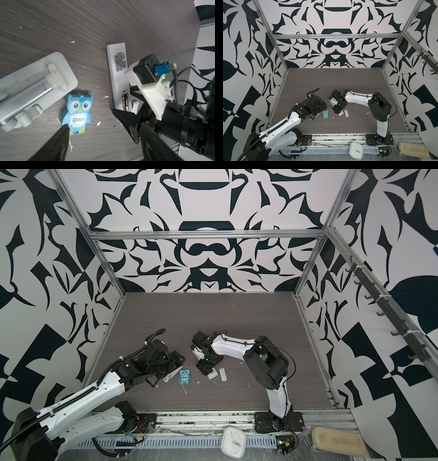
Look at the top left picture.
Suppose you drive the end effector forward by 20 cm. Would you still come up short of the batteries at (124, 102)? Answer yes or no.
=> no
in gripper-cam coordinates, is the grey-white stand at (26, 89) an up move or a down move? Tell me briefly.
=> It has to go up to point at the grey-white stand at (26, 89).
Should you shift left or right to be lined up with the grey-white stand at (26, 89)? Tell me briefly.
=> Left for the grey-white stand at (26, 89).
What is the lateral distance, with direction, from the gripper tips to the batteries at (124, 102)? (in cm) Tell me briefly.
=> It's 5.5 cm right.
